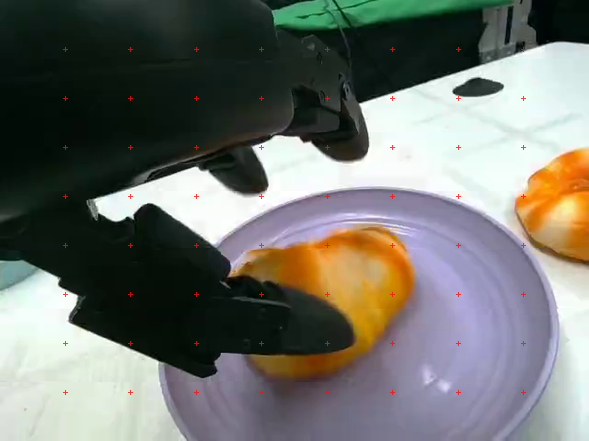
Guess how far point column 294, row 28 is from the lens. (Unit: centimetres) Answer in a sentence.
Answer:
I'd say 65.6 cm.
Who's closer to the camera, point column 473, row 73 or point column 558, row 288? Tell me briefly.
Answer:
Point column 558, row 288.
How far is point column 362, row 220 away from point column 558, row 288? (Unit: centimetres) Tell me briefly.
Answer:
About 12.8 cm.
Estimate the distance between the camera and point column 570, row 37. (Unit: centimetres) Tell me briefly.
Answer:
114.1 cm or so.
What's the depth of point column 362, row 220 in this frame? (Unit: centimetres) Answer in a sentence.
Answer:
The depth is 27.3 cm.
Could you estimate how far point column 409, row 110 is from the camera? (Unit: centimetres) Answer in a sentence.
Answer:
That's 46.8 cm.
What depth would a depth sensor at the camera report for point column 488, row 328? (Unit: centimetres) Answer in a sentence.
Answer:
That's 18.5 cm.
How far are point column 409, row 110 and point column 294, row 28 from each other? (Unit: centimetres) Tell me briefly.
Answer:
32.0 cm or so.
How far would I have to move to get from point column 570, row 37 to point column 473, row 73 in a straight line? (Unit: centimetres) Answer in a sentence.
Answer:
My estimate is 93.0 cm.
